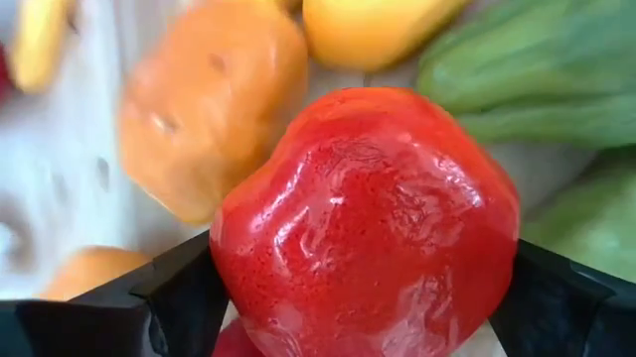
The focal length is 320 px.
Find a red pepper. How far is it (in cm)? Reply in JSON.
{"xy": [368, 218], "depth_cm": 6.8}
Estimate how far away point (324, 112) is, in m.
0.075
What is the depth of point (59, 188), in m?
0.173
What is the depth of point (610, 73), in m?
0.097
